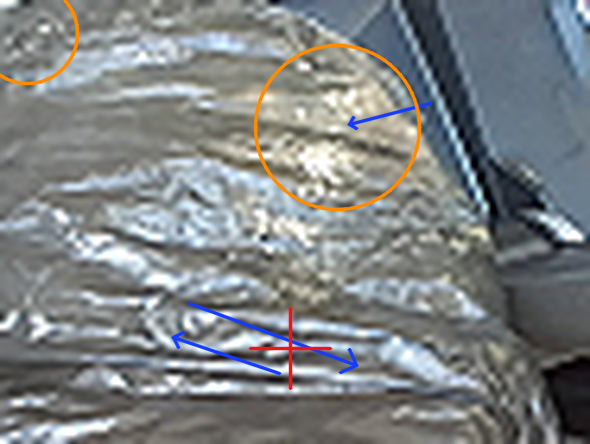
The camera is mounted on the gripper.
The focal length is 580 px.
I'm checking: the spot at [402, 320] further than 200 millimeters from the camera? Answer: no
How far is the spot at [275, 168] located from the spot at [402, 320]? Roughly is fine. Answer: approx. 71 millimeters
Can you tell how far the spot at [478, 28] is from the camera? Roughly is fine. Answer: approx. 518 millimeters
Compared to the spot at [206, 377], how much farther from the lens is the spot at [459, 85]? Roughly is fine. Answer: approx. 384 millimeters
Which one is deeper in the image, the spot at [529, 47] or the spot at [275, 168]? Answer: the spot at [529, 47]
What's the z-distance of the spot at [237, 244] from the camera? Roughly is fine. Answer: approx. 167 millimeters
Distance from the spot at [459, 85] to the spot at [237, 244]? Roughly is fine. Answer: approx. 401 millimeters
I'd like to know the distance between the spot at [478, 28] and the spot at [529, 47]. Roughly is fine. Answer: approx. 54 millimeters
